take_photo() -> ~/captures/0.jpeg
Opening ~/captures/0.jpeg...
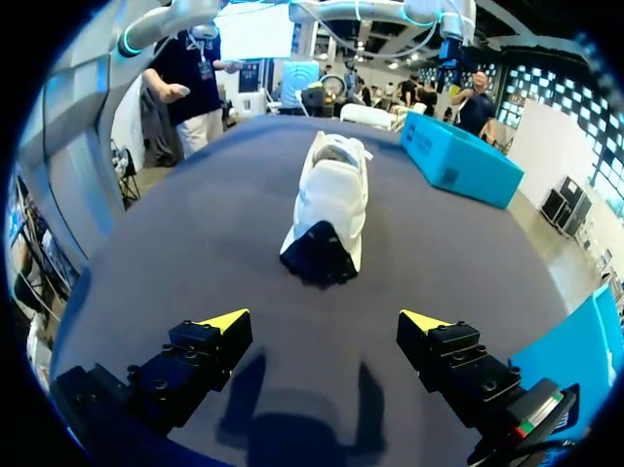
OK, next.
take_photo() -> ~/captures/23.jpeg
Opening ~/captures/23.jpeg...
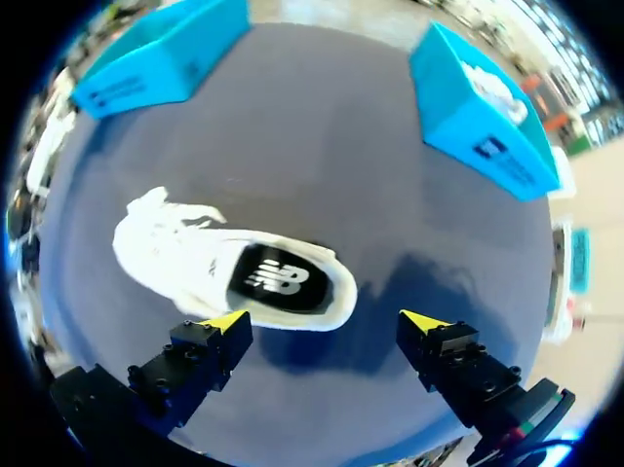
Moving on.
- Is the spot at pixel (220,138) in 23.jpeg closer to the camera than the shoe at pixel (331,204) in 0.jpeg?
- no
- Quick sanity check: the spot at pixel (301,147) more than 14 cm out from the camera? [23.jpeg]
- yes
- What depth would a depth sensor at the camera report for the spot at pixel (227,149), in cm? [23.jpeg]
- 23.7 cm
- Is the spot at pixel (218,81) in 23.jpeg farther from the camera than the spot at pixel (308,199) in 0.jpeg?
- yes
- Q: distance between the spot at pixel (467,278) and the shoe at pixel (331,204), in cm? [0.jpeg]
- 23.1 cm
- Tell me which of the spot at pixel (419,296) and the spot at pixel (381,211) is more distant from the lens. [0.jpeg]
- the spot at pixel (381,211)
